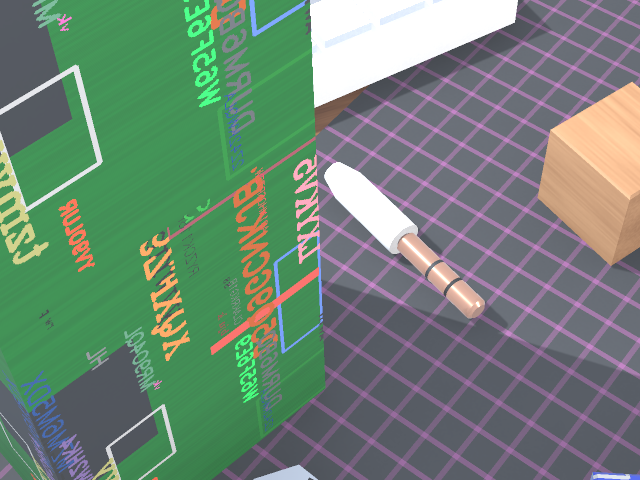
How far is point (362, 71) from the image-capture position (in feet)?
1.190

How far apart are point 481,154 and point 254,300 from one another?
4.86 inches

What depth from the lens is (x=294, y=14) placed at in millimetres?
203

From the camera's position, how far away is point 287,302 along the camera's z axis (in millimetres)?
264

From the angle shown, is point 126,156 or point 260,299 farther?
point 260,299

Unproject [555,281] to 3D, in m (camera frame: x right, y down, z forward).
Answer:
(0.063, 0.011, 0.326)

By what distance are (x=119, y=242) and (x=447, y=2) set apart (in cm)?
19.5

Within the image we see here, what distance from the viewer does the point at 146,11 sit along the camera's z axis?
17.7 cm

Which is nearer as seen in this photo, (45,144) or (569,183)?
(45,144)

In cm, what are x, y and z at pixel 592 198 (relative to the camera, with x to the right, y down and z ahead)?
(7.2, -1.1, 31.9)

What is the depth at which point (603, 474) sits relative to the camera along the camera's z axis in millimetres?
249

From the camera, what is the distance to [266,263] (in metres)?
0.247

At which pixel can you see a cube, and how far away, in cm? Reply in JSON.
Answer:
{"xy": [598, 174], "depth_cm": 31.1}

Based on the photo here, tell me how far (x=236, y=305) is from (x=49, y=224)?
6.5 centimetres

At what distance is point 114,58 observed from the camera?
179mm

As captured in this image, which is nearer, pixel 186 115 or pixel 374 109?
pixel 186 115

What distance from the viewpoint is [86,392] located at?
0.751 ft

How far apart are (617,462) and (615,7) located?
0.163 m
